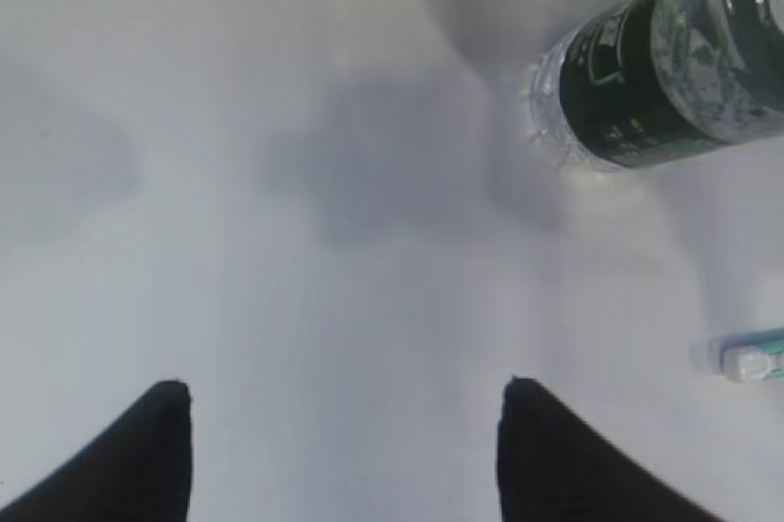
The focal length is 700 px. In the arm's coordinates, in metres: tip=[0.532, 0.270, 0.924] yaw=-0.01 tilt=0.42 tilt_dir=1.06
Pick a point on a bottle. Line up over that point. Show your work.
Bottle: pixel (675, 77)
Where the gripper would land: (262, 334)
Offset right in the image ~ 0.102 m
Offset up in the image ~ 0.078 m
Image right, in the arm's axes = (cos(yaw), sin(yaw)) = (cos(-0.01), sin(-0.01)) = (1.000, -0.010)
Image up, in the arm's axes = (-sin(yaw), cos(yaw)) = (0.010, 1.000)
Move = offset right * image right + offset up * image up = 0.102 * (1.000, -0.010) + 0.078 * (0.010, 1.000) = (0.103, 0.077) m
New position = tip + move = (0.532, 0.270) + (0.103, 0.077) = (0.635, 0.347) m
Length of the move = sqrt(0.103**2 + 0.077**2) = 0.129 m
Lined up already (within 0.02 m)? 0.129 >= 0.02, so no
